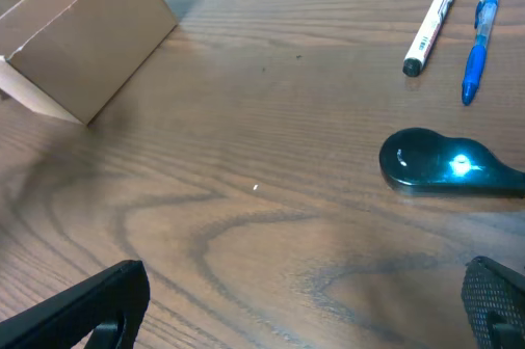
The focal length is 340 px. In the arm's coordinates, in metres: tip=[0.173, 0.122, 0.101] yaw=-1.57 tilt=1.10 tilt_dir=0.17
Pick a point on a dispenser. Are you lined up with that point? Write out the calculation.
Dispenser: at (450, 167)
Spot straight below the gripper: (368, 346)
Error right in the picture ~ 0.063 m
Error up in the picture ~ 0.091 m
Picture right, in the arm's axes = (cos(yaw), sin(yaw)) = (cos(-1.57), sin(-1.57)) = (0.001, -1.000)
Picture up, in the arm's axes = (-sin(yaw), cos(yaw)) = (1.000, 0.001)
Move = error right * picture right + error up * picture up = 0.063 * (0.001, -1.000) + 0.091 * (1.000, 0.001) = (0.091, -0.063) m
Goal = tip + move = (0.173, 0.122) + (0.091, -0.063) = (0.264, 0.059) m
Distance to move = sqrt(0.091**2 + (-0.063)**2) = 0.111 m
Lined up (within 0.02 m)? 0.111 >= 0.02, so no
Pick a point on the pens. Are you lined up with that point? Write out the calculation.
Pens: at (479, 45)
Spot straight below the gripper: (368, 346)
Error right in the picture ~ 0.113 m
Error up in the picture ~ 0.203 m
Picture right, in the arm's axes = (cos(yaw), sin(yaw)) = (cos(-1.57), sin(-1.57)) = (0.001, -1.000)
Picture up, in the arm's axes = (-sin(yaw), cos(yaw)) = (1.000, 0.001)
Move = error right * picture right + error up * picture up = 0.113 * (0.001, -1.000) + 0.203 * (1.000, 0.001) = (0.203, -0.113) m
Goal = tip + move = (0.173, 0.122) + (0.203, -0.113) = (0.376, 0.009) m
Distance to move = sqrt(0.203**2 + (-0.113)**2) = 0.232 m
Lined up (within 0.02 m)? 0.232 >= 0.02, so no
